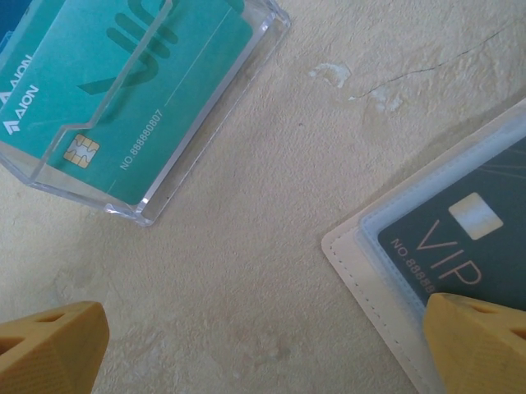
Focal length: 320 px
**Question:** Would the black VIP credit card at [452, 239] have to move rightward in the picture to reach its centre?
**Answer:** No

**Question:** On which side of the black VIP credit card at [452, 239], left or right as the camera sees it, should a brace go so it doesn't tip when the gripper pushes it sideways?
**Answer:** Right

